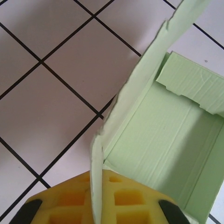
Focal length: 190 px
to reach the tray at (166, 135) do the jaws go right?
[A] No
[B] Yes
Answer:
[B] Yes
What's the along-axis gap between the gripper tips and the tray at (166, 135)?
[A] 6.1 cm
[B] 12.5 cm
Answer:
[B] 12.5 cm
